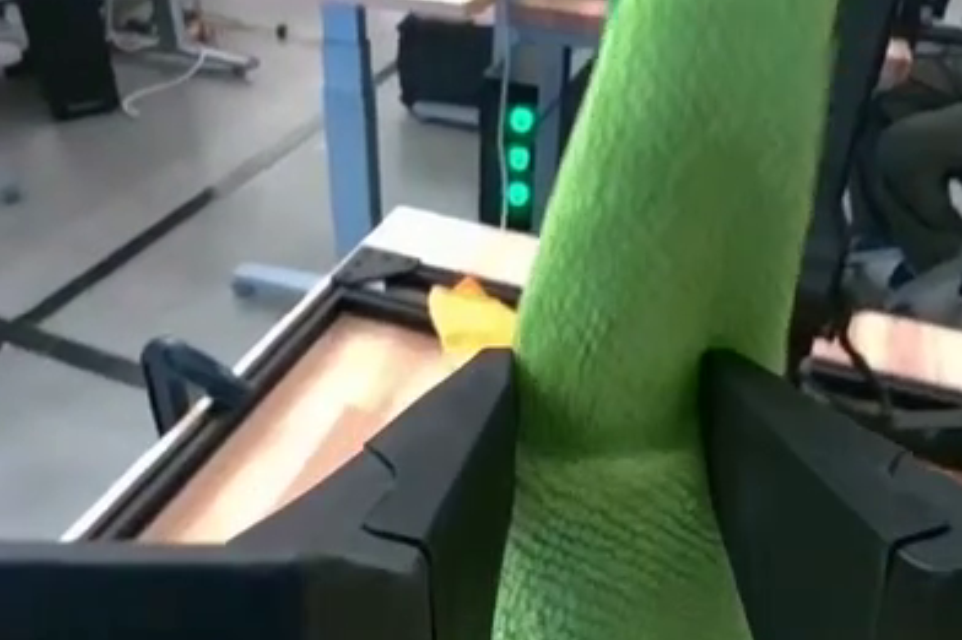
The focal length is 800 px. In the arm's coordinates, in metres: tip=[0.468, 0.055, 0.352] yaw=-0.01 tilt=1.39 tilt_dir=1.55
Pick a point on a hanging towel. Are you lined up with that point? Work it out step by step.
Hanging towel: pixel (641, 194)
Where the gripper would land if lowered straight down: (618, 390)
Gap right in the image ≈ 0.001 m
Gap up in the image ≈ 0.000 m
Image right, in the arm's axes = (cos(yaw), sin(yaw)) = (cos(-0.01), sin(-0.01)) = (1.000, -0.010)
Image up, in the arm's axes = (-sin(yaw), cos(yaw)) = (0.010, 1.000)
Move = gap right × image right + gap up × image up = 0.001 × (1.000, -0.010) + 0.000 × (0.010, 1.000) = (0.001, 0.000) m
New position = tip + move = (0.468, 0.055) + (0.001, 0.000) = (0.469, 0.055) m
Distance to move = √(0.001² + 0.000²) = 0.001 m
Lined up (within 0.02 m)? 0.001 < 0.02, so yes
